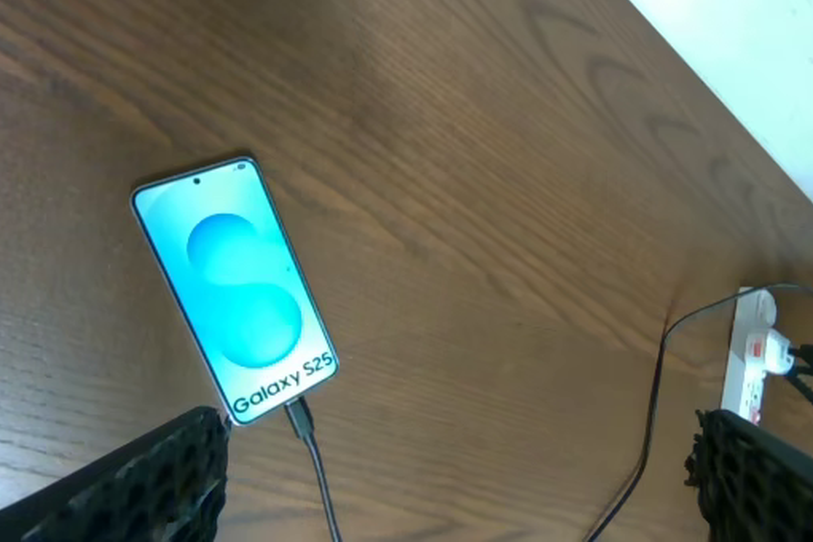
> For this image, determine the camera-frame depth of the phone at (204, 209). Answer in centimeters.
It's 28.9 centimeters away.
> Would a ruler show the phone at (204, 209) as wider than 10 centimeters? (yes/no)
no
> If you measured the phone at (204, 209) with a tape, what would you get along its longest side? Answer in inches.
Roughly 5.7 inches.
